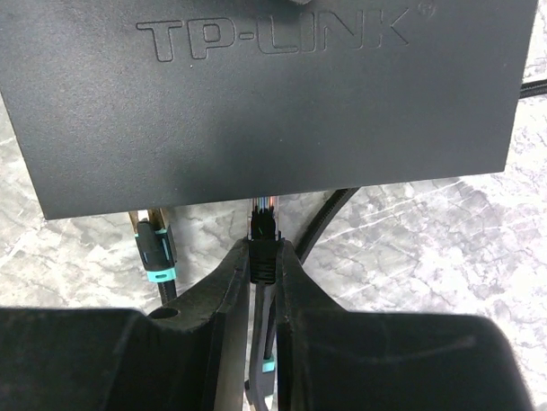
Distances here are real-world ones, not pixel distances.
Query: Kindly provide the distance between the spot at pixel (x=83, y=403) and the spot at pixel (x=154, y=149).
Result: 88 mm
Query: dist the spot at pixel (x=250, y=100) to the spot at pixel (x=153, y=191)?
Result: 42 mm
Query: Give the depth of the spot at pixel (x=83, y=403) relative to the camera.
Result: 30 mm
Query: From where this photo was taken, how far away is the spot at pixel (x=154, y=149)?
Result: 109 mm
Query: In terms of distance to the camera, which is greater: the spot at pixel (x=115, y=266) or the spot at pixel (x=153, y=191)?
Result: the spot at pixel (x=115, y=266)
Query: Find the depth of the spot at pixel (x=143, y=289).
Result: 157 mm
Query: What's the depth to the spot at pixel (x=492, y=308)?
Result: 199 mm
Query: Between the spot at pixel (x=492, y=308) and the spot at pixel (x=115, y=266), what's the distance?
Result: 201 mm
